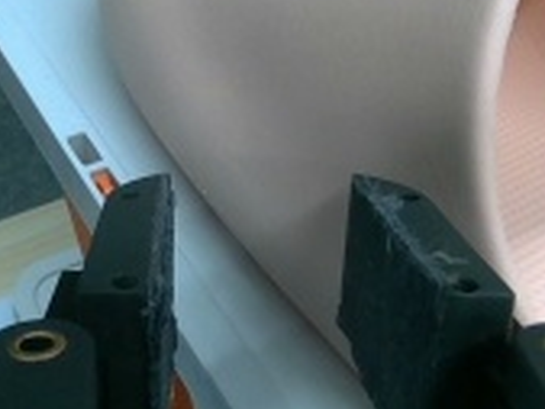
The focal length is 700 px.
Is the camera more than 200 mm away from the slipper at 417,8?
no
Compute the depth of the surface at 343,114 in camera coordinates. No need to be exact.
99 mm
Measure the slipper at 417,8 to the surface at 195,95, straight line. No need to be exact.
50 mm
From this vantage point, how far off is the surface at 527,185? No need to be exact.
143 mm
